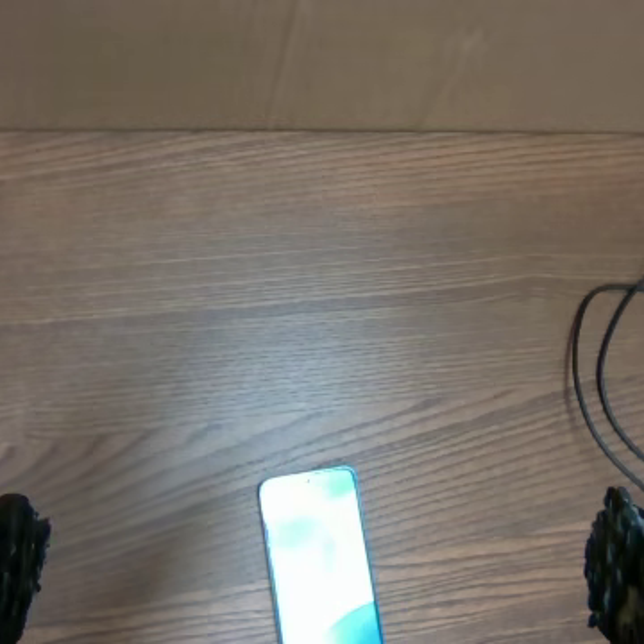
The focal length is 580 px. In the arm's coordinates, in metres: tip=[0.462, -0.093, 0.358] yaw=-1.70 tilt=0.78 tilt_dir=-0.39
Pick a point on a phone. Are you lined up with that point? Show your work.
Phone: pixel (308, 501)
Where the gripper would land if lowered straight down: (202, 501)
Error right in the picture ≈ 0.079 m
Error up in the picture ≈ 0.000 m
Picture right, in the arm's axes = (cos(yaw), sin(yaw)) = (cos(-1.70), sin(-1.70)) = (-0.129, -0.992)
Picture up, in the arm's axes = (-sin(yaw), cos(yaw)) = (0.992, -0.129)
Move = error right × picture right + error up × picture up = 0.079 × (-0.129, -0.992) + 0.000 × (0.992, -0.129) = (-0.010, -0.078) m
New position = tip + move = (0.462, -0.093) + (-0.010, -0.078) = (0.452, -0.171) m
Distance to move = √((-0.010)² + (-0.078)²) = 0.079 m
Lined up (within 0.02 m)? 0.079 ≥ 0.02, so no
